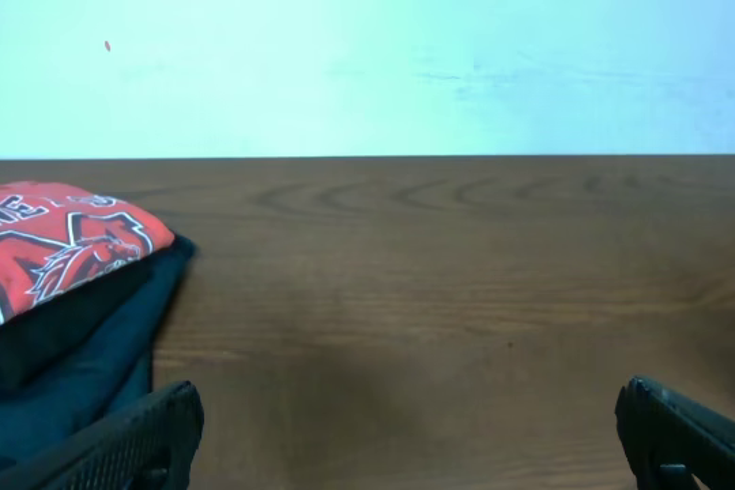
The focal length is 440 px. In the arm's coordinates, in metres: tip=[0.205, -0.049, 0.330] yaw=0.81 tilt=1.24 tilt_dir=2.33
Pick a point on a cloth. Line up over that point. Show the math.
Cloth: pixel (29, 419)
Spot straight below the gripper: below the picture
Gap right in the picture: about -0.250 m
Gap up in the picture: about 0.092 m
Picture right, in the arm's axes = (cos(yaw), sin(yaw)) = (cos(0.81), sin(0.81)) = (0.689, 0.724)
Picture up, in the arm's axes = (-sin(yaw), cos(yaw)) = (-0.724, 0.689)
Move = gap right * picture right + gap up * picture up = -0.250 * (0.689, 0.724) + 0.092 * (-0.724, 0.689) = (-0.239, -0.118) m
Target = tip + move = (0.205, -0.049) + (-0.239, -0.118) = (-0.034, -0.167) m
Distance to move = sqrt((-0.239)^2 + (-0.118)^2) = 0.267 m
Lined up before moving (within 0.02 m)? 0.267 >= 0.02, so no
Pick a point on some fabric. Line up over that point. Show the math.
Fabric: pixel (59, 233)
Spot straight below the gripper: below the picture
Gap right in the picture: about -0.270 m
Gap up in the picture: about 0.222 m
Picture right, in the arm's axes = (cos(yaw), sin(yaw)) = (cos(0.81), sin(0.81)) = (0.689, 0.724)
Picture up, in the arm's axes = (-sin(yaw), cos(yaw)) = (-0.724, 0.689)
Move = gap right * picture right + gap up * picture up = -0.270 * (0.689, 0.724) + 0.222 * (-0.724, 0.689) = (-0.347, -0.043) m
Target = tip + move = (0.205, -0.049) + (-0.347, -0.043) = (-0.142, -0.092) m
Distance to move = sqrt((-0.347)^2 + (-0.043)^2) = 0.350 m
Lined up before moving (within 0.02 m)? 0.350 >= 0.02, so no
